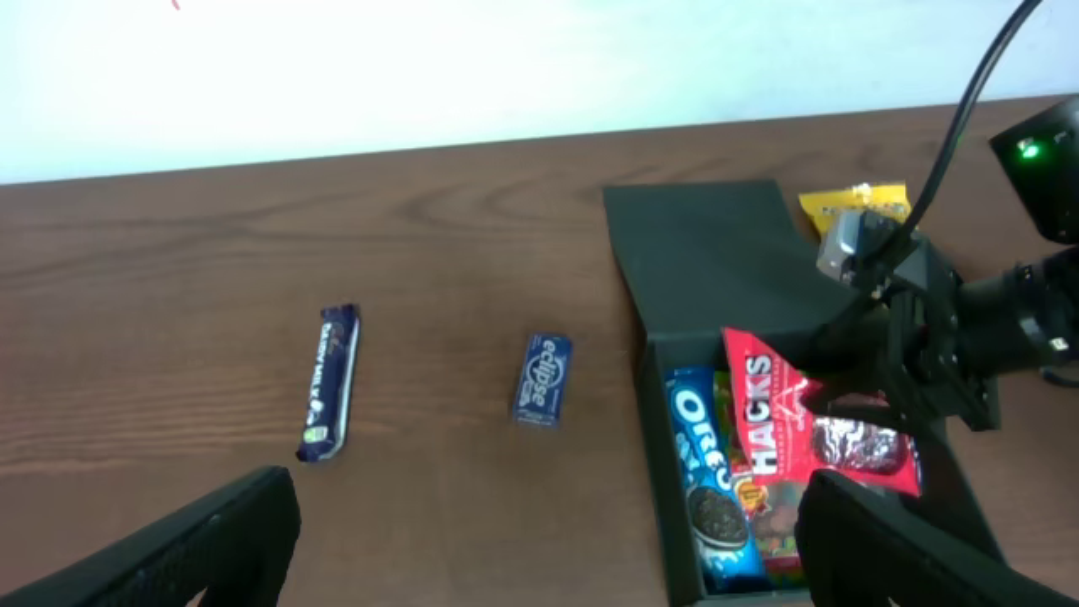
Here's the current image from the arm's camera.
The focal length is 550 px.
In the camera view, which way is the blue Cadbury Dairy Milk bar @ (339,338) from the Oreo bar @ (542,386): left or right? left
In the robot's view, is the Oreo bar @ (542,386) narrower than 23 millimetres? no
